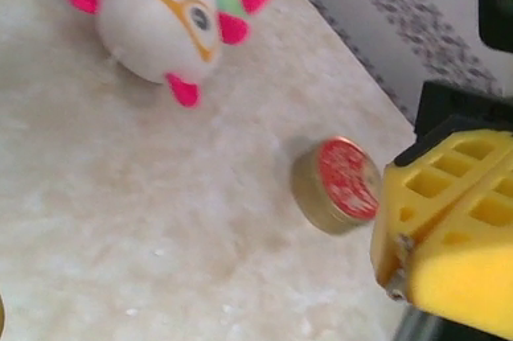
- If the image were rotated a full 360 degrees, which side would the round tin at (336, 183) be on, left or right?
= right
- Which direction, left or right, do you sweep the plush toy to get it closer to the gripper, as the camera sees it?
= right
